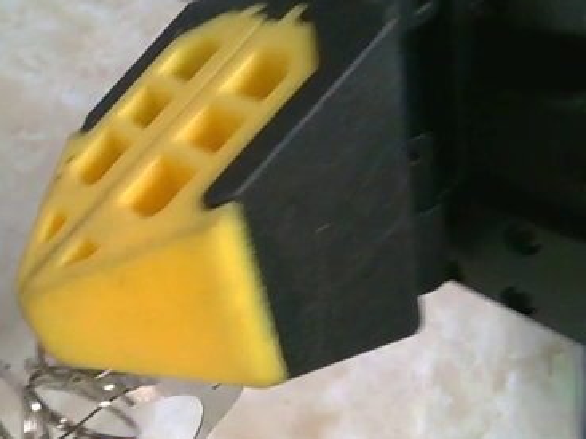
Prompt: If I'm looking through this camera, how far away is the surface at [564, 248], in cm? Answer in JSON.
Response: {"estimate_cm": 11.2}

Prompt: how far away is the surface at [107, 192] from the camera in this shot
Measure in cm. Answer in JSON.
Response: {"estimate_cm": 9.8}

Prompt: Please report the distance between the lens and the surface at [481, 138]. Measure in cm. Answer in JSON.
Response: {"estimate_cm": 11.8}

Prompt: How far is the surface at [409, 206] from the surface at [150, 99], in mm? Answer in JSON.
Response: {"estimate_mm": 49}

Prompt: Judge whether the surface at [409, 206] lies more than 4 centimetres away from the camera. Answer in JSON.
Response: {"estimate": true}

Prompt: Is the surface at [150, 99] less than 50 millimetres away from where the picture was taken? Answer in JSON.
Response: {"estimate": false}

